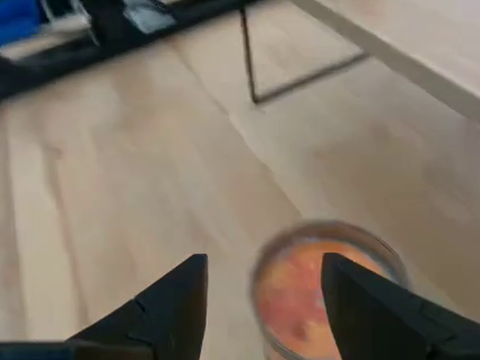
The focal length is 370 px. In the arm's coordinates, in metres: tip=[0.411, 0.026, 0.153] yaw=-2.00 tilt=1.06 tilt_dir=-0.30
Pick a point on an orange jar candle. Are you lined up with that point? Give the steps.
Orange jar candle: pixel (300, 348)
Going straight down, the gripper lands at: (286, 346)
Offset right in the image ≈ 0.005 m
Offset up in the image ≈ 0.000 m
Image right, in the arm's axes = (cos(yaw), sin(yaw)) = (cos(-2.00), sin(-2.00)) = (-0.416, -0.909)
Image up, in the arm's axes = (-sin(yaw), cos(yaw)) = (0.909, -0.416)
Move = offset right × image right + offset up × image up = 0.005 × (-0.416, -0.909) + 0.000 × (0.909, -0.416) = (-0.002, -0.005) m
Target = tip + move = (0.411, 0.026) + (-0.002, -0.005) = (0.409, 0.021) m
Length of the move = √((-0.002)² + (-0.005)²) = 0.005 m
Lined up (within 0.02 m)? 0.005 < 0.02, so yes
